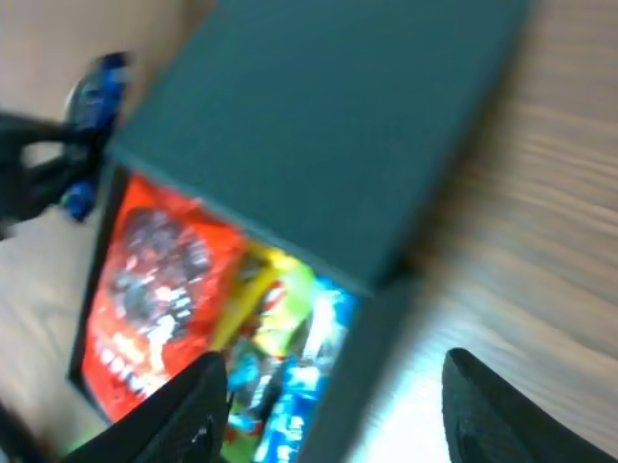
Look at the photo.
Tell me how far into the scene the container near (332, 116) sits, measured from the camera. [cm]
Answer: 22.3 centimetres
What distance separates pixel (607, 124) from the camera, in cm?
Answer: 19.6 centimetres
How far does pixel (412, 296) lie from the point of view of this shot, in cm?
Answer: 25.5 centimetres
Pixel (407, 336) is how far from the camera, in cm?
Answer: 25.9 centimetres
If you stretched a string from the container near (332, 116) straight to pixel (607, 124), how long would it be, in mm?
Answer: 136 millimetres
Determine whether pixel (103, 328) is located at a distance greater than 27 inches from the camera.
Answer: No
